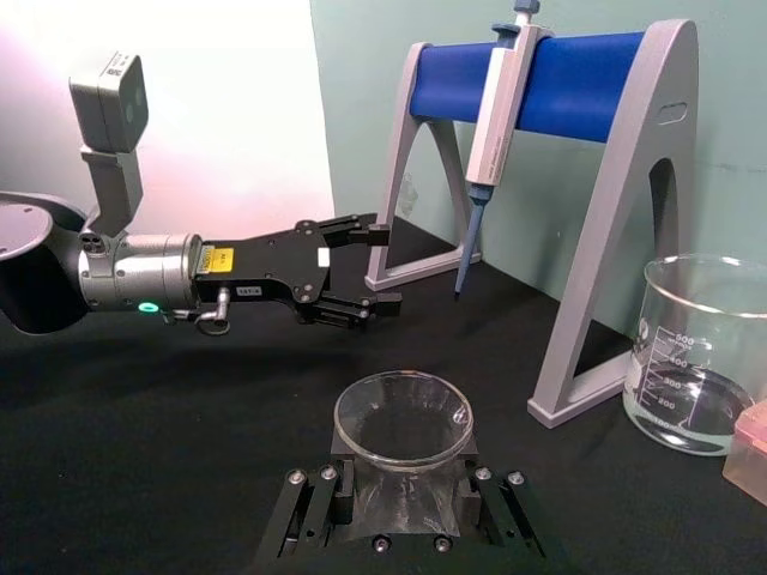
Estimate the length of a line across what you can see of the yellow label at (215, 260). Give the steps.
Physical size ≈ 2.2 cm
Edge pixels: (202, 260), (232, 262)
Apparent size = √((232 - 202)² + (262 - 260)²) = 30 px
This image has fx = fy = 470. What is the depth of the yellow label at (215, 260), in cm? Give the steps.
Depth = focal length · physical size / apparent size = 470 · 2.2 / 30 = 34.5 cm
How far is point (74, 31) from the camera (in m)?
0.819
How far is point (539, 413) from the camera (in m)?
0.362
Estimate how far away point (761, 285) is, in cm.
32.2
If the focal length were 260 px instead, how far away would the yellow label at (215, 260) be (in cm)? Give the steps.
Depth = focal length · physical size / apparent size = 260 · 2.2 / 30 = 19.1 cm
